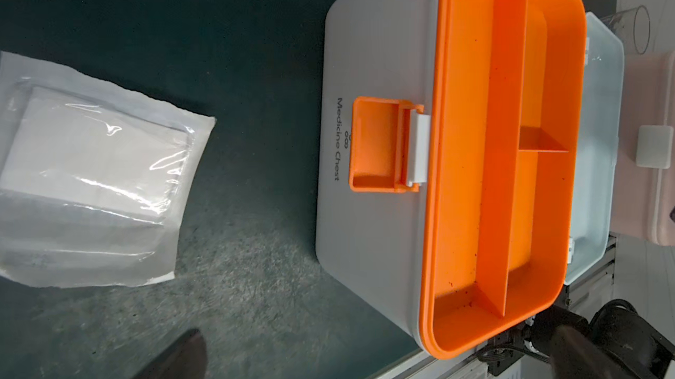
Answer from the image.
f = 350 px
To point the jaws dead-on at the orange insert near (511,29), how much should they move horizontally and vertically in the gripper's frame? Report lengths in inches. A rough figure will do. 3 inches to the right and 2 inches up.
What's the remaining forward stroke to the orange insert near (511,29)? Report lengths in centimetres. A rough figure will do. About 17 centimetres.
